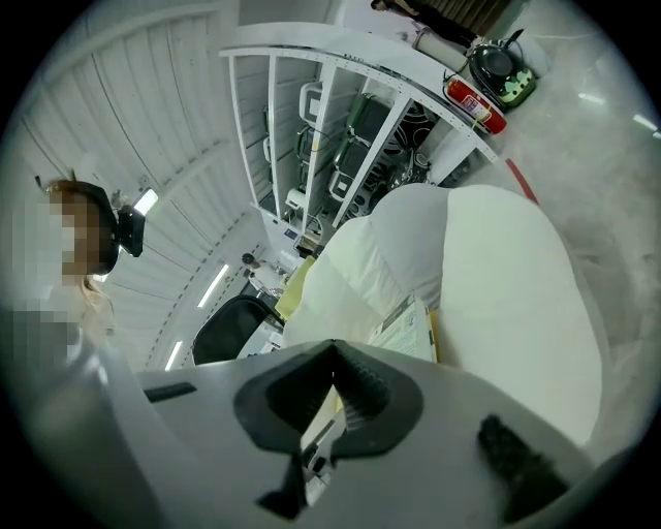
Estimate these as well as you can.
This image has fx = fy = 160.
Please compute the straight-line distance between the surface at (229, 330) and the surface at (434, 291).
1. 0.787 m
2. 1.438 m
1. 0.787 m
In terms of distance from the camera, by what margin does the surface at (237, 214) exceed the surface at (374, 197)?
1. 2.826 m
2. 1.292 m
3. 1.911 m
3. 1.911 m
Could you figure out which of the surface at (229, 330) and the surface at (365, 235) is farther away?
1. the surface at (229, 330)
2. the surface at (365, 235)
1. the surface at (229, 330)
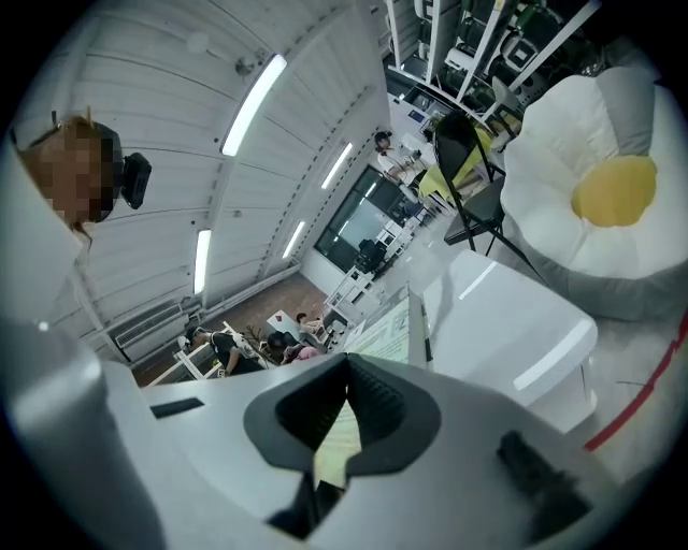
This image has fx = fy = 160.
Please compute the straight-line distance between the surface at (287, 339) and the surface at (288, 254).
1. 0.949 m
2. 2.698 m
3. 1.905 m
4. 1.345 m
2. 2.698 m
In terms of distance from the camera, by what margin does the surface at (372, 214) exceed the surface at (281, 312)?
1. 0.373 m
2. 0.792 m
2. 0.792 m
Could you figure out which of the surface at (213, 204) and the surface at (423, 135) is farther away?
1. the surface at (213, 204)
2. the surface at (423, 135)
2. the surface at (423, 135)
